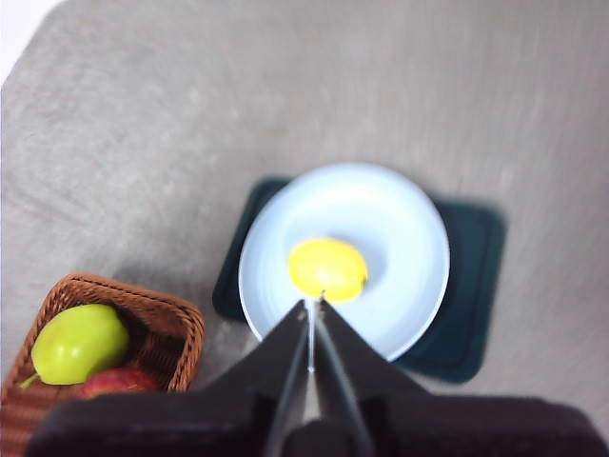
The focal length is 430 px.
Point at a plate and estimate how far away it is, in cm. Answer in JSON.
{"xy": [364, 205], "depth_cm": 42.1}
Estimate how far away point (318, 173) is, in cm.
43.4
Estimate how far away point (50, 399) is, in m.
0.426
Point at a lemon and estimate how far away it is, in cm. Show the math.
Location: (328, 267)
Opposite edges: (288, 269), (366, 269)
Size in pixels = 366 - 288 = 78 px
Actual size ≈ 6.9 cm
Distance from the camera = focal length · actual size / size in pixels = 430 · 6.9 / 78 = 38.0 cm
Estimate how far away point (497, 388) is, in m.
0.342
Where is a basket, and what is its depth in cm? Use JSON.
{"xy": [164, 323], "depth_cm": 42.6}
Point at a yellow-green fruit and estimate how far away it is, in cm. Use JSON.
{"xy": [83, 342], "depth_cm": 39.3}
